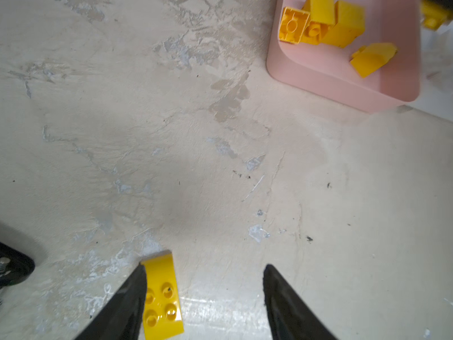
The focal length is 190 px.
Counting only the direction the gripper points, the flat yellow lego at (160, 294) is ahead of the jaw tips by 4cm.
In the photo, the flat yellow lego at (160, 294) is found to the left of the gripper.
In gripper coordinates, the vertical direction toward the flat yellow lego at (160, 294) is down.
